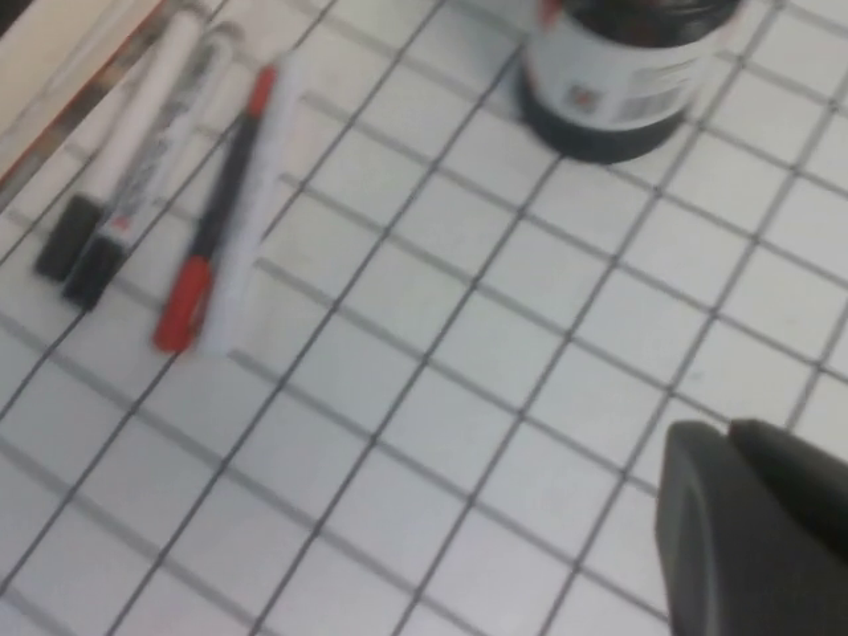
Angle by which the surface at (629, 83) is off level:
90 deg
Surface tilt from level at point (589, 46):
88 deg
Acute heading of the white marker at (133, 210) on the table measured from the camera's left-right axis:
70 deg
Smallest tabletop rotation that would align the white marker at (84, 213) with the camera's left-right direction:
70 deg
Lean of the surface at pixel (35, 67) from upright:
6 deg
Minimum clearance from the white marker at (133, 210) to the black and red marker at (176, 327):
0.5 inches
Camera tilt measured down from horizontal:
69 deg
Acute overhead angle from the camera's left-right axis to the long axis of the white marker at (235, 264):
80 deg
